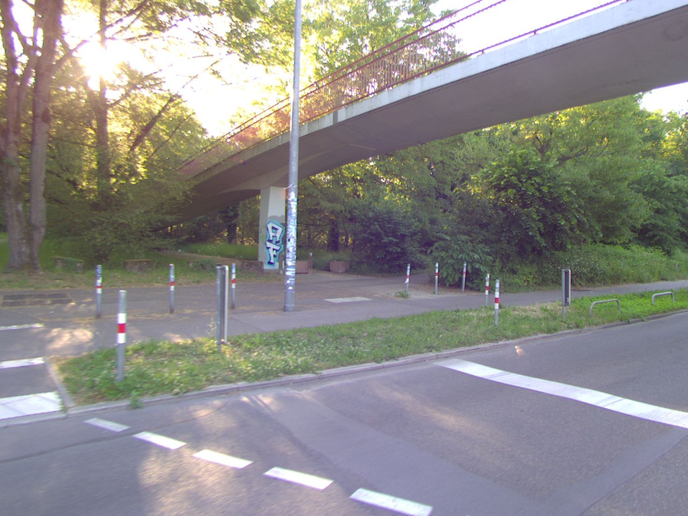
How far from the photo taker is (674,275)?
24.1 m

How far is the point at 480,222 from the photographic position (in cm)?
1656

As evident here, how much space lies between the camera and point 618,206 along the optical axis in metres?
17.9

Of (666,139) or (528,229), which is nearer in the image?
(528,229)

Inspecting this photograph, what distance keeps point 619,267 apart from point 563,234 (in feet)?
20.9

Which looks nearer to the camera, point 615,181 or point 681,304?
point 681,304

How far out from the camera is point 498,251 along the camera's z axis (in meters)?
18.5

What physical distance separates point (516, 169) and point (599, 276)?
6089mm

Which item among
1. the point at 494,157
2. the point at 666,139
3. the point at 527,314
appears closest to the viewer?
the point at 527,314

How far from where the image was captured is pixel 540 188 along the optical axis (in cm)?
1694

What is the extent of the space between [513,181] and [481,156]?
499 cm

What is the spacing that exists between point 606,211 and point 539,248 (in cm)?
343

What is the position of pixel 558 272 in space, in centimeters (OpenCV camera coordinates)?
(828, 50, 1698)

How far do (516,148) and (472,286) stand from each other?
7.26 m

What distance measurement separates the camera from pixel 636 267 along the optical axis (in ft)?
71.5

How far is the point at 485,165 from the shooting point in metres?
21.4

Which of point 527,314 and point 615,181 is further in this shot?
point 615,181

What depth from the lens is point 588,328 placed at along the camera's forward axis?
9.16 meters

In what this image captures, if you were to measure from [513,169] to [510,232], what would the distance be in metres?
2.56

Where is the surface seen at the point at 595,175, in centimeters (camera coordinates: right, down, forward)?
(1047, -320, 1820)

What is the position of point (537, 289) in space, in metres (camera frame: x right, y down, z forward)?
(7.03, 1.04, 15.98)

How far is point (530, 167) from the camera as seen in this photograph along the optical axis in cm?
1772

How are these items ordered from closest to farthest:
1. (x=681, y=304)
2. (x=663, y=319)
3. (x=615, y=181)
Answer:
(x=663, y=319)
(x=681, y=304)
(x=615, y=181)
